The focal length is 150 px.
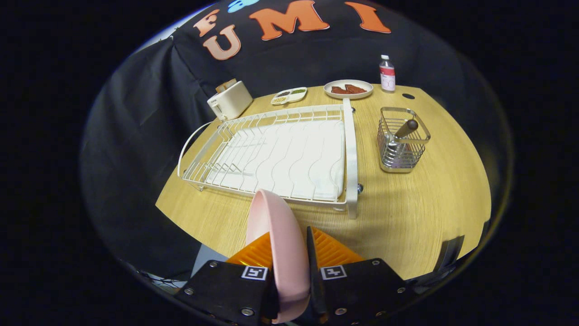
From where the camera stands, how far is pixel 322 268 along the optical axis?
0.215 feet

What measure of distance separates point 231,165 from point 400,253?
0.409m

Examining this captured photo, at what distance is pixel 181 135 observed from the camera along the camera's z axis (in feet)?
2.509

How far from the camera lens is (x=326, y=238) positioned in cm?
11.3

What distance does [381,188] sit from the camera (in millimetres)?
213

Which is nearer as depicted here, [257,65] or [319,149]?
[319,149]

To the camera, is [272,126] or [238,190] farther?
[272,126]

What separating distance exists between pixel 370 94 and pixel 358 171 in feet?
1.295

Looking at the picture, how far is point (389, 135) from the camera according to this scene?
0.169 metres

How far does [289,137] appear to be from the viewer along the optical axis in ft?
1.184

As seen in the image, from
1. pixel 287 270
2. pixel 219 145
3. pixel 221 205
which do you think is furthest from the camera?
pixel 219 145

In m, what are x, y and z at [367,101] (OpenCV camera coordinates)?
(0.241, -0.256, 0.398)

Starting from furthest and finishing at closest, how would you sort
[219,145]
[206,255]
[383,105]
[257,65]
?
[206,255] > [257,65] > [219,145] > [383,105]

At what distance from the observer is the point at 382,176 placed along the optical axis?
0.742 ft

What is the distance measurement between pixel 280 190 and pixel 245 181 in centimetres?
9.2

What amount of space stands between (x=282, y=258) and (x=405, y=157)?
22.9 cm

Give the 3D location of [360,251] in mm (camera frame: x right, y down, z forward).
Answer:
(92, 131, 160)

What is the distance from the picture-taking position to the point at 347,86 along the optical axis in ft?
1.547

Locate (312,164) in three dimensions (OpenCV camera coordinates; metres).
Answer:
(0.036, -0.009, 0.280)

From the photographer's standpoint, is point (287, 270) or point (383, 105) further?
point (383, 105)

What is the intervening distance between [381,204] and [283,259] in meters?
0.186

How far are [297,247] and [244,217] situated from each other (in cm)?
19.7

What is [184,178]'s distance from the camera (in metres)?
0.296
